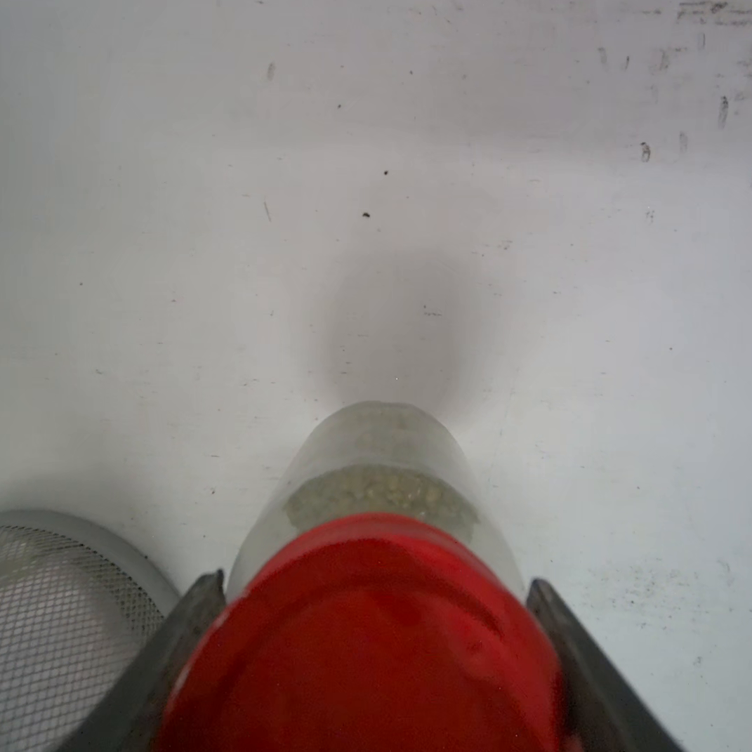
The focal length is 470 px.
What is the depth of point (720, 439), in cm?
24.0
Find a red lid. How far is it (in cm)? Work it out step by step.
Location: (273, 691)
Opposite edges: (205, 636), (545, 636)
Apparent size = 545 − 205 = 340 px
Real size ≈ 5.0 cm
Distance from the camera = focal length × real size / apparent size = 470 × 5.0 / 340 = 6.9 cm
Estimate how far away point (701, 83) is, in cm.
22.7
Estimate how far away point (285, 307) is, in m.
0.244
